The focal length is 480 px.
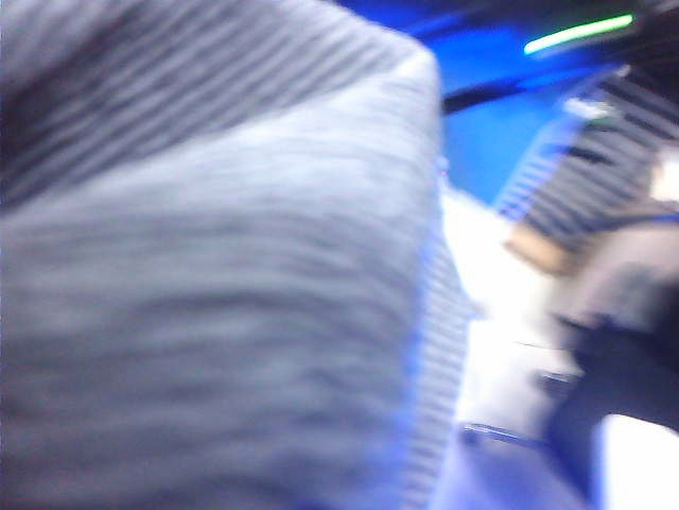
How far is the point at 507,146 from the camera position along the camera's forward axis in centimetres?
67.9

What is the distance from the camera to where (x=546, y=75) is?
601mm

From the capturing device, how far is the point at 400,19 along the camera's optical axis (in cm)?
63.4

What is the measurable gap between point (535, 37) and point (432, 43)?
127 millimetres

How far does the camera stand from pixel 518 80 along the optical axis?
0.616 metres

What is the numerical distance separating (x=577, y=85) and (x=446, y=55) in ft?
0.555

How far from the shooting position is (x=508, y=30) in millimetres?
588

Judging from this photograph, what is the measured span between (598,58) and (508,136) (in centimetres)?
14.0

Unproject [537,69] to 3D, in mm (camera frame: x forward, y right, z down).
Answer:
(600, 234, -231)

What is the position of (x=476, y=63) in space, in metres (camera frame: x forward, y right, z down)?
(0.624, 0.165, -0.249)

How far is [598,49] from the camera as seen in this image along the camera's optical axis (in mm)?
563

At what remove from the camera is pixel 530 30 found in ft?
1.895

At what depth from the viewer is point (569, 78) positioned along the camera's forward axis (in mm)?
606

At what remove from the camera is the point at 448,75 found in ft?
2.124

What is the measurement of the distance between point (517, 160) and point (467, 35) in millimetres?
185

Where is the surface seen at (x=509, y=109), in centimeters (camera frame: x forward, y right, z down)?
(65.1, 21.7, -19.7)
